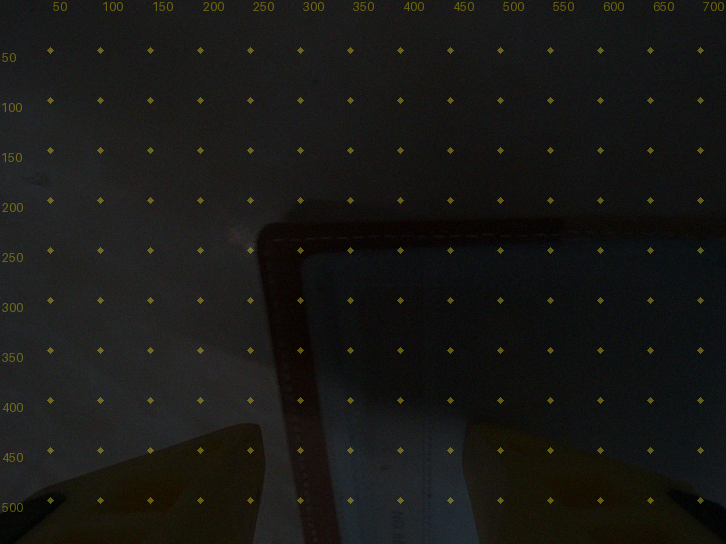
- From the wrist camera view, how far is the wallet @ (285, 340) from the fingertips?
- 1.1 inches
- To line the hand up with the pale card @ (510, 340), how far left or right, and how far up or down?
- Right: 1.1 inches / up: 1.0 inches
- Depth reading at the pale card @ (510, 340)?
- 3.3 inches
